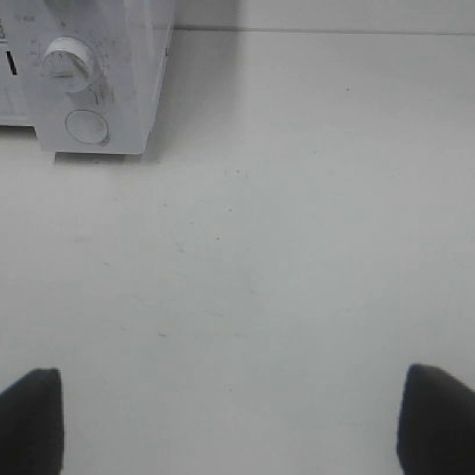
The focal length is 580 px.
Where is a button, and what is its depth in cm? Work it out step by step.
Position in the image: (86, 127)
Edge pixels: (65, 127), (107, 127)
Span in pixels = 107 - 65 = 42 px
Actual span ≈ 3.6 cm
Depth = focal length × actual span / span in pixels = 580 × 3.6 / 42 = 49.7 cm
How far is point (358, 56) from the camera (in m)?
0.657
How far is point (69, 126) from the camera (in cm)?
49.7
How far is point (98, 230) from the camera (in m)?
0.483
